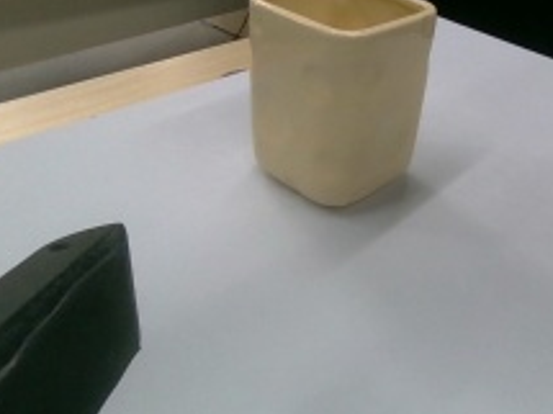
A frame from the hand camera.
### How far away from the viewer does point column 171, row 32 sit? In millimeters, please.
1731 millimetres

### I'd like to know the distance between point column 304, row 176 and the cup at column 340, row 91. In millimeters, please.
61 millimetres

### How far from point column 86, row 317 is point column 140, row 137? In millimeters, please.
330 millimetres

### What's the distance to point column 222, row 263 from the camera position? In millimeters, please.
296 millimetres

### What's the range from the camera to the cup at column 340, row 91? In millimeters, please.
278 millimetres

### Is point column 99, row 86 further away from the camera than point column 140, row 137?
Yes

